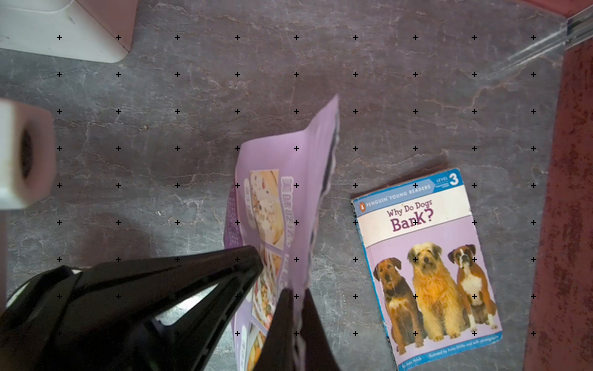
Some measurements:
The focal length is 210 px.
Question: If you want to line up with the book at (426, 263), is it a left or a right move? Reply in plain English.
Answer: It's right for the book at (426, 263).

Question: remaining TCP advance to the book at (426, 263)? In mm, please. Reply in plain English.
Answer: 148 mm from the fingertips.

